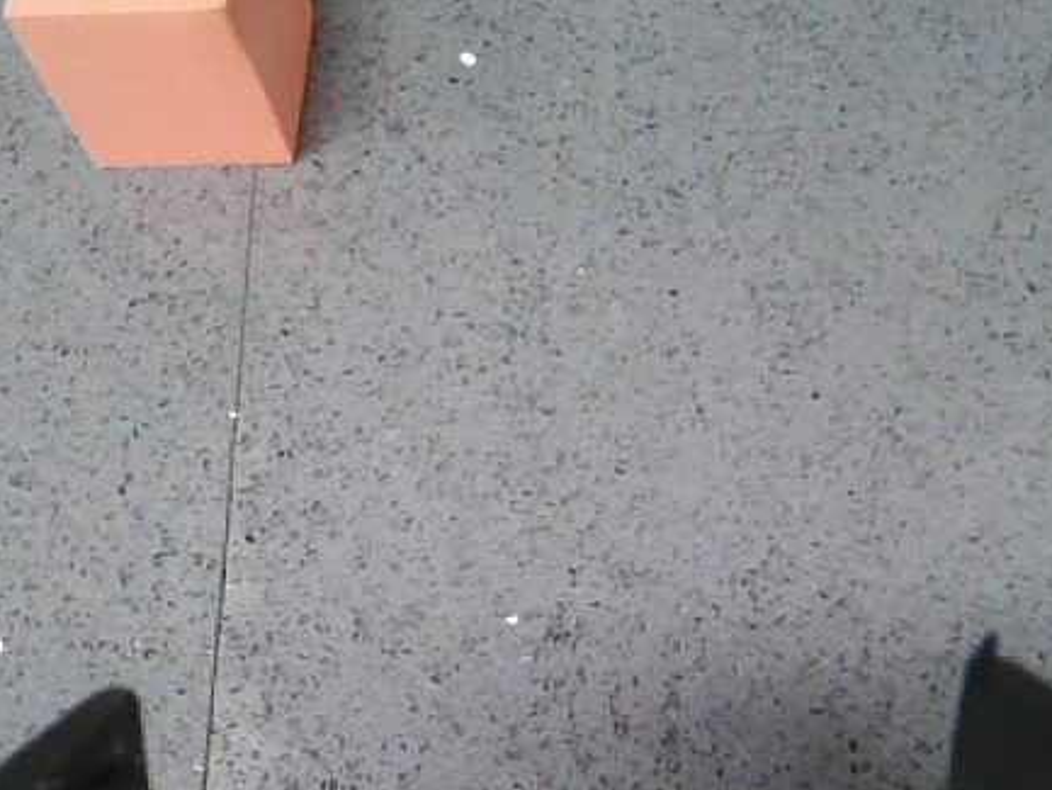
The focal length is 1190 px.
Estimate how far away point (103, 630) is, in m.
0.298
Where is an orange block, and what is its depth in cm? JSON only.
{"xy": [161, 20], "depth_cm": 30.6}
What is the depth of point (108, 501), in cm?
31.3
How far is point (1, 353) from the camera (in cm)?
33.4
